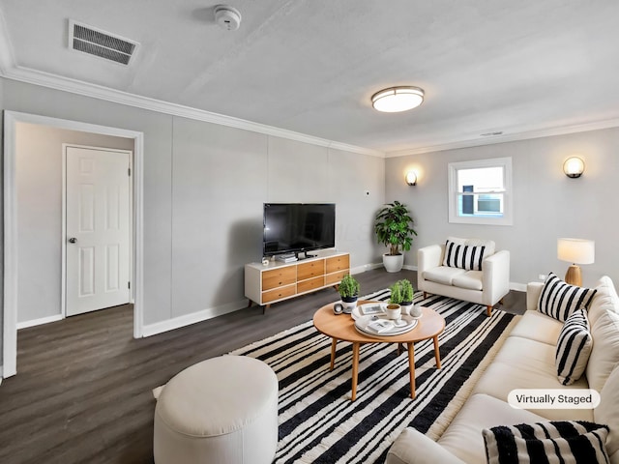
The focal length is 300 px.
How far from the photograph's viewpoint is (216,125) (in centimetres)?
370

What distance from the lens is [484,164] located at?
16.7 feet

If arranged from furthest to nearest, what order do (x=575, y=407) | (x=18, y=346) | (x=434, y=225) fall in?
(x=434, y=225), (x=18, y=346), (x=575, y=407)

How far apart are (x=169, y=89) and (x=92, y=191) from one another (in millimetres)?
1994

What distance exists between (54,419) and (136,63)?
258cm

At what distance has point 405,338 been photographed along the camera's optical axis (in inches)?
84.2

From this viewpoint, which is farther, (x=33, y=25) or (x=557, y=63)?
(x=557, y=63)

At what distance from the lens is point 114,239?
4117 millimetres

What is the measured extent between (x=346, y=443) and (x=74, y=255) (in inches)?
152

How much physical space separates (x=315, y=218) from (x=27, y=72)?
11.0 feet

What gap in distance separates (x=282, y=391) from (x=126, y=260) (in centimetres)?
319

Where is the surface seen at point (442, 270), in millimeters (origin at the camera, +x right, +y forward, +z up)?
(1897, 4309, -545)

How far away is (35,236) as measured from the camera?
3473 millimetres

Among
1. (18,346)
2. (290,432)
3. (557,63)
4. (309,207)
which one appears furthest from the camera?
(309,207)

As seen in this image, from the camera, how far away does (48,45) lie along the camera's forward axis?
2082 mm

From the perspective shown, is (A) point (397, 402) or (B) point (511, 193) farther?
(B) point (511, 193)

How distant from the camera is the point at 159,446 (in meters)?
1.42

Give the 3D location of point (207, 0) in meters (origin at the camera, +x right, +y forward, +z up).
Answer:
(-0.54, 1.61, 1.23)

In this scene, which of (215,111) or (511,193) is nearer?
(215,111)

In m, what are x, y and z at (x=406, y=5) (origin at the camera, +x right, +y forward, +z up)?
(0.53, 1.64, 1.23)

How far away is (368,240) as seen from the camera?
6223mm

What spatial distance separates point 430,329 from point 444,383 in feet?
1.48

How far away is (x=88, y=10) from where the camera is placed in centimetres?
170
